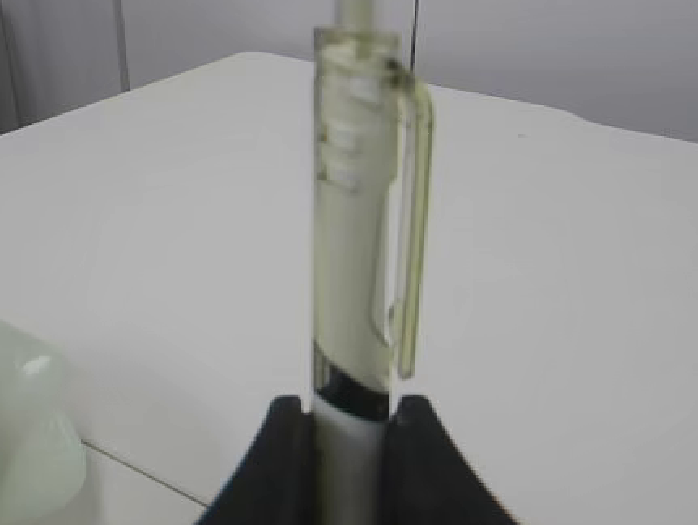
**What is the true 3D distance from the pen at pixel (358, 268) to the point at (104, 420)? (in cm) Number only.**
32.1

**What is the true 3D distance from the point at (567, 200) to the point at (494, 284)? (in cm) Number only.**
15.3

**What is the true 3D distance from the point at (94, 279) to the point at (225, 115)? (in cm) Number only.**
32.2

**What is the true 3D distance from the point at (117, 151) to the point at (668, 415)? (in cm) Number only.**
50.0

